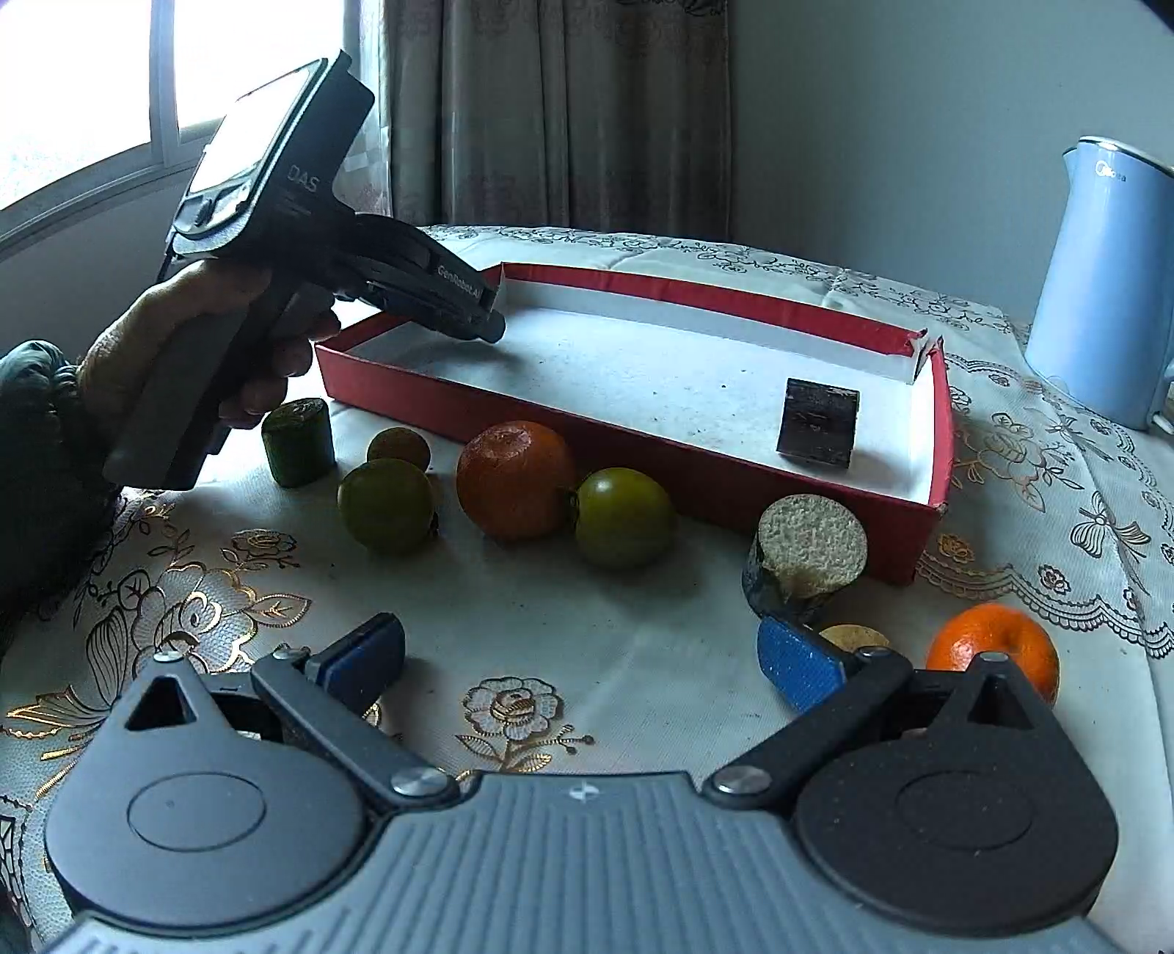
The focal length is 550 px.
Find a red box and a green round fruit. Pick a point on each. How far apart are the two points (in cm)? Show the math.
Red box: pixel (719, 488), depth ≈ 18.5 cm
Green round fruit: pixel (625, 525), depth ≈ 17.1 cm
Gap in the image plane ≈ 3.5 cm
Depth gap = 18.5 − 17.1 = 1.4 cm
Total distance = √(gap in the image plane² + depth gap²) = √(3.5² + 1.4²) = 3.8 cm
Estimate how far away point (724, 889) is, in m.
0.040
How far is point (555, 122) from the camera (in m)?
0.883
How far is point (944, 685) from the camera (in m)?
0.076
